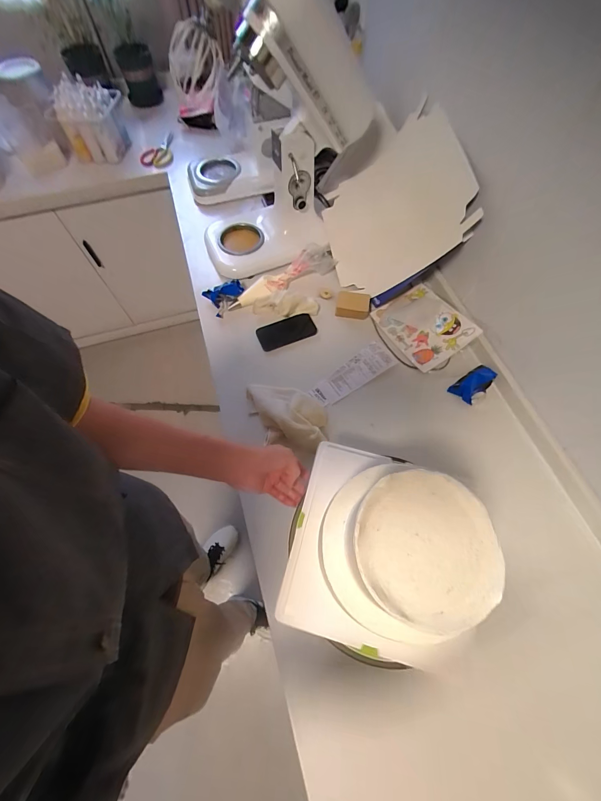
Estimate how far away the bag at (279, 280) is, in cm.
88.6
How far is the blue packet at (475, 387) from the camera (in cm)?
76.3
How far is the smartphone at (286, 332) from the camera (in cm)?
84.6
